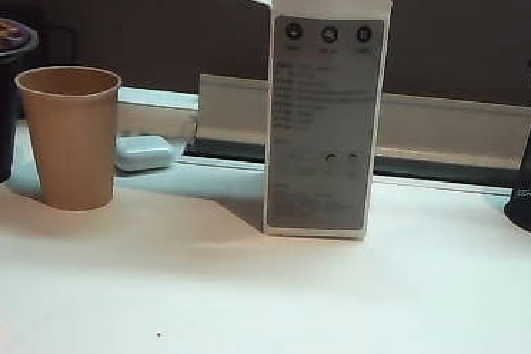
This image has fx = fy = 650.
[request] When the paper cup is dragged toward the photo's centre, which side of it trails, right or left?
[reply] left
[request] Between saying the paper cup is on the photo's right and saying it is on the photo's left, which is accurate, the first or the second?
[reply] the second
